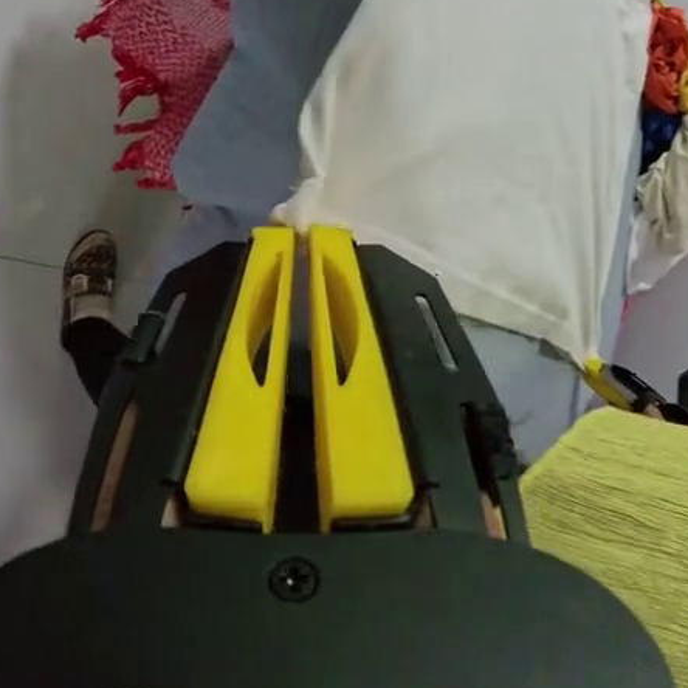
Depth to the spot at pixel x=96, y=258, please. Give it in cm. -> 92.3 centimeters
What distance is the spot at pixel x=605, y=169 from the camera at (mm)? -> 697 millimeters
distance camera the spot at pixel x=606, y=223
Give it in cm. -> 76.9 centimeters
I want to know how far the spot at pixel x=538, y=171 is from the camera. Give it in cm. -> 43.1 centimeters
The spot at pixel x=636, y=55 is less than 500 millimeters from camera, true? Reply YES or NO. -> NO
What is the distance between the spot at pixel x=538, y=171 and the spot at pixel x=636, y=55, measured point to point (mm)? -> 715 millimeters
